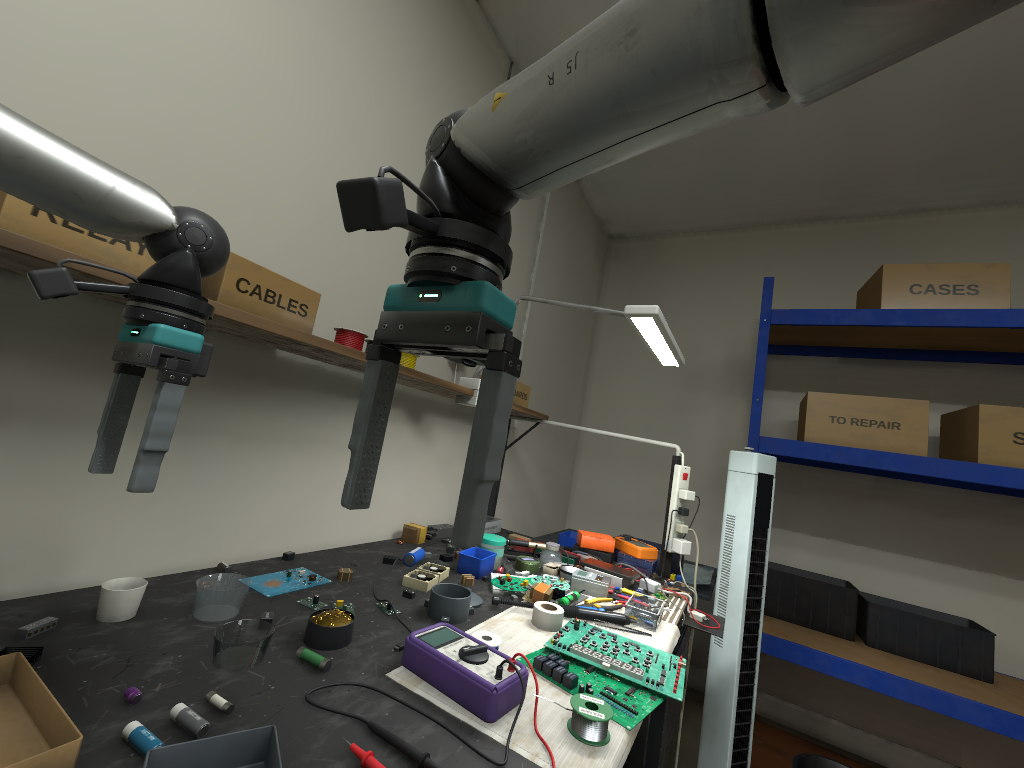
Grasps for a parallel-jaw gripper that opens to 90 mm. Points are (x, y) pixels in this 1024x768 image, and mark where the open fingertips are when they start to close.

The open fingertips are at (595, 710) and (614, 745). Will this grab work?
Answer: Yes

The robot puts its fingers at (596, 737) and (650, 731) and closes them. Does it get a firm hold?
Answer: No

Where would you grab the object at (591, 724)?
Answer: [[559, 715], [618, 736]]

